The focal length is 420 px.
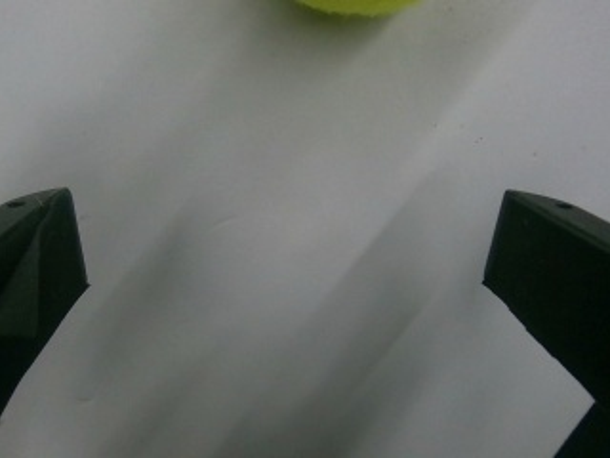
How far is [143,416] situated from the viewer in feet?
0.369

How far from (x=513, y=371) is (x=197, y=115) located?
11.6cm

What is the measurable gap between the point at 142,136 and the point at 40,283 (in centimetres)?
5.6

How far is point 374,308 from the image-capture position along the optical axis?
12.0 centimetres

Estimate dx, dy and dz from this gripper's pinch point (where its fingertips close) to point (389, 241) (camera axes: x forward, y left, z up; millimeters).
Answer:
(13, -29, -8)

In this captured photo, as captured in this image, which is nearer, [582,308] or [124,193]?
[582,308]

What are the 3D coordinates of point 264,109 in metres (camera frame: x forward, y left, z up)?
(0.117, 0.012, 0.034)

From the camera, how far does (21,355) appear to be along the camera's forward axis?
2.54 inches

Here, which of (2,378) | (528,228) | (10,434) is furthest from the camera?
(10,434)

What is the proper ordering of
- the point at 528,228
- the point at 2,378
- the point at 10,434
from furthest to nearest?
1. the point at 10,434
2. the point at 528,228
3. the point at 2,378

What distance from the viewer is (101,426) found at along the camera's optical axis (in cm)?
11.1

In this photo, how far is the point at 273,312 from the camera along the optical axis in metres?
0.117

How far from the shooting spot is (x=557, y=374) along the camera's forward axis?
4.91 inches

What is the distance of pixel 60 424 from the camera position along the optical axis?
4.33 inches

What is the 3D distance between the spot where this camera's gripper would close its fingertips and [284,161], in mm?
18

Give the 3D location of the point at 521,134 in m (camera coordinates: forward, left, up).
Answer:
(0.125, -0.062, 0.027)

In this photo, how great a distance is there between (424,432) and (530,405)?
32 mm

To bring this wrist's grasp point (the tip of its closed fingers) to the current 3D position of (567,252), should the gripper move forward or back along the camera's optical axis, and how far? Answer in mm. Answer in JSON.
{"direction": "back", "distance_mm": 32}

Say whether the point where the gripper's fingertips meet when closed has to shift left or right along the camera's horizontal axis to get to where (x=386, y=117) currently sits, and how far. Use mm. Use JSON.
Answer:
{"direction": "right", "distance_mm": 28}

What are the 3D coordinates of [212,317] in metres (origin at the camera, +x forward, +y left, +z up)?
(0.115, 0.026, -0.025)

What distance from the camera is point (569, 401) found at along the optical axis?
12.5cm

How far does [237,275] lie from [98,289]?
0.040 metres

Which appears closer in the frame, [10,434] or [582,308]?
[582,308]

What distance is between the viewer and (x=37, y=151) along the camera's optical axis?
0.362 feet

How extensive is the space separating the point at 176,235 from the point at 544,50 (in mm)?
119

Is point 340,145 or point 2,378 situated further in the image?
point 340,145

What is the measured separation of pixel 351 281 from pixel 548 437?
0.236 ft
